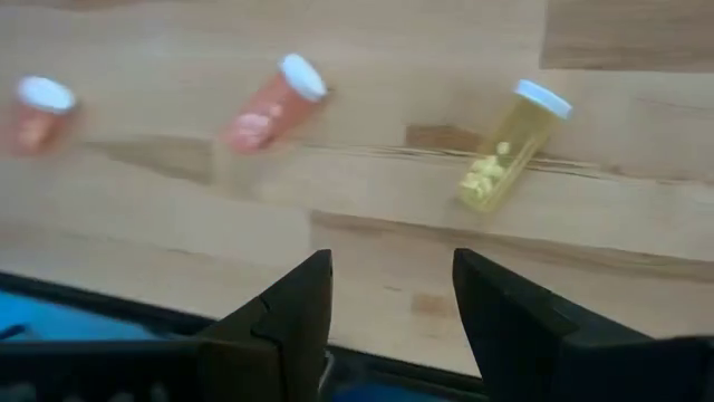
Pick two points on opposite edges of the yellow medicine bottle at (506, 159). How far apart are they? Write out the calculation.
True span ~ 6.8 cm
Opposite edges: (477, 209), (548, 90)
Span in pixels = sqrt((548 - 477)**2 + (209 - 90)**2) = 139 px
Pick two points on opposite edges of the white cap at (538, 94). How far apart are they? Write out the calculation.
True span ~ 2.9 cm
Opposite edges: (517, 83), (569, 111)
Span in pixels = sqrt((569 - 517)**2 + (111 - 83)**2) = 59 px
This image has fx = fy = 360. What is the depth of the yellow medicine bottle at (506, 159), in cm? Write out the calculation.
Depth = focal length * true span / span in pixels = 360 * 6.8 / 139 = 17.6 cm
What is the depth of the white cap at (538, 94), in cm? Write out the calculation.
Depth = focal length * true span / span in pixels = 360 * 2.9 / 59 = 17.7 cm
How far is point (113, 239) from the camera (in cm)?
27.9
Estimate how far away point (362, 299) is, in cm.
23.2
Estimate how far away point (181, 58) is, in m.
0.23
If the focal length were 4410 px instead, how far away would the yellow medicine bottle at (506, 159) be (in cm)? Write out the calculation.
Depth = focal length * true span / span in pixels = 4410 * 6.8 / 139 = 215.7 cm
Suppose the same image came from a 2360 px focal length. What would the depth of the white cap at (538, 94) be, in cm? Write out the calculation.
Depth = focal length * true span / span in pixels = 2360 * 2.9 / 59 = 116.0 cm
